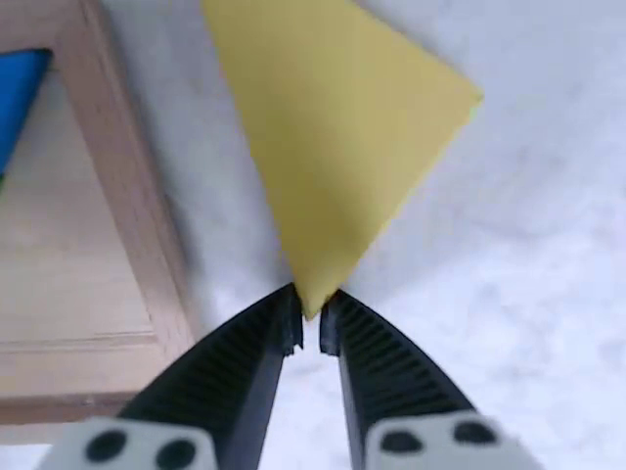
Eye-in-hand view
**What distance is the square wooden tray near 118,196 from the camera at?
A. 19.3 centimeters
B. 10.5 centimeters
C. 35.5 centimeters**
B.

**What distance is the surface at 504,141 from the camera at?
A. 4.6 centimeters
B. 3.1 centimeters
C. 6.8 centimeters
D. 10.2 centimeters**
D.

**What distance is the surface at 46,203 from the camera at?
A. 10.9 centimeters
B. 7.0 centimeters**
A.

